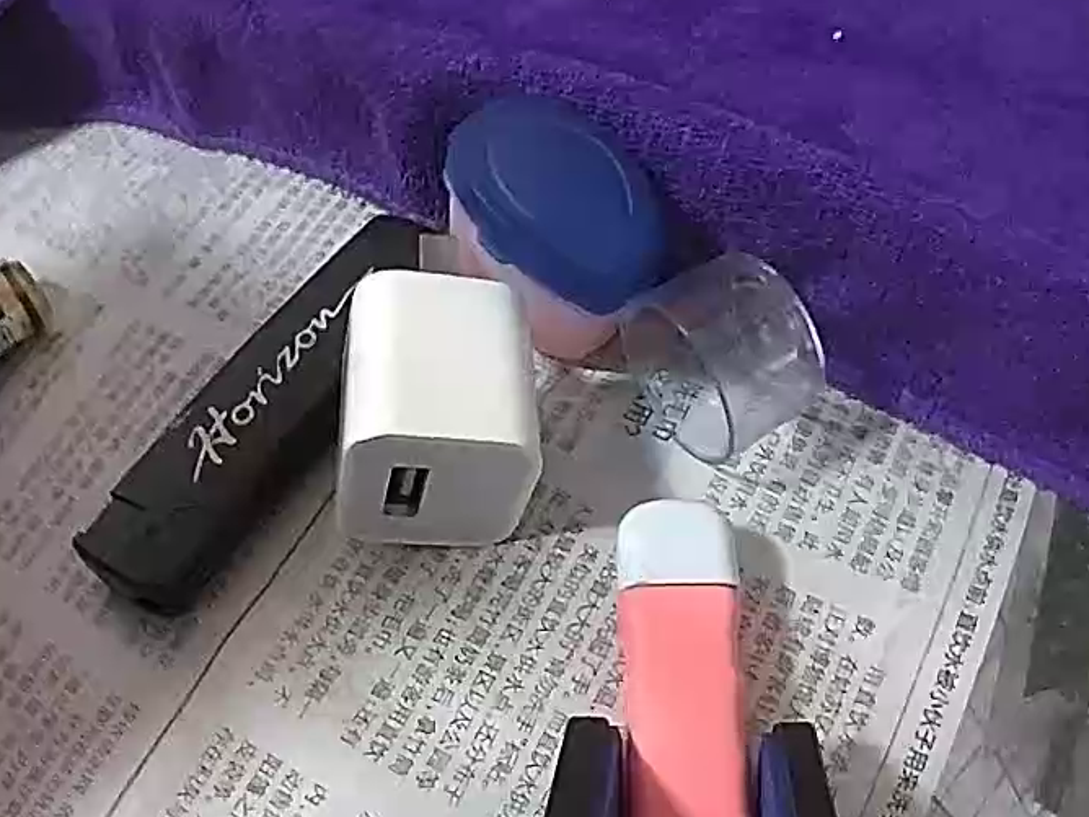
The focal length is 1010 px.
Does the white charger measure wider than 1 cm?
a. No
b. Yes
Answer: b
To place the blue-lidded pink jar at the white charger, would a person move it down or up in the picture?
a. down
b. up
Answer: a
